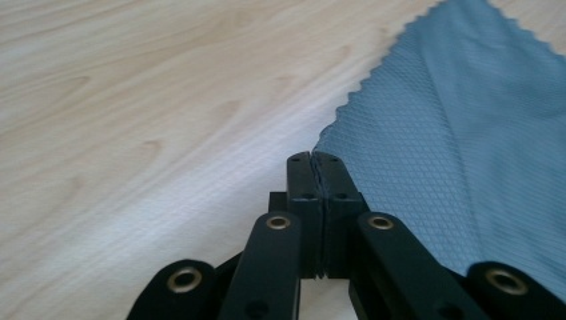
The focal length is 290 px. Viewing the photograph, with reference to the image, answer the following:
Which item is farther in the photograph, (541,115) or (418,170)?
(541,115)

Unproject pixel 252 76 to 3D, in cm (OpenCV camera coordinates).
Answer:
(-1.8, -5.1, 17.9)

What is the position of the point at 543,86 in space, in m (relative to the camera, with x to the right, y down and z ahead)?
(0.169, -0.047, 0.185)

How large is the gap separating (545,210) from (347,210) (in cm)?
14.0

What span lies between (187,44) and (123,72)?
0.141ft

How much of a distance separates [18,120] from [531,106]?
302 millimetres

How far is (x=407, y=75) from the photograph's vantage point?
0.176 m

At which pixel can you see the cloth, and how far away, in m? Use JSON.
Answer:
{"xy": [469, 134], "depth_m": 0.166}

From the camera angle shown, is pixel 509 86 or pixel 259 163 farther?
pixel 509 86

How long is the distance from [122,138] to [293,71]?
10.7cm

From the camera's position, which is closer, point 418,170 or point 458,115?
point 418,170

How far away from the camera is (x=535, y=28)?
0.681 ft

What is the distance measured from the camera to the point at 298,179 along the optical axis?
0.305 ft

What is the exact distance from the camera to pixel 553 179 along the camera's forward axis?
15.8 centimetres

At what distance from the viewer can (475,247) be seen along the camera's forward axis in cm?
12.5

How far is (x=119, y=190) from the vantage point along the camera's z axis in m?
0.146

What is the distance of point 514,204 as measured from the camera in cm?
15.1

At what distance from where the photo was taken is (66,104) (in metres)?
0.164
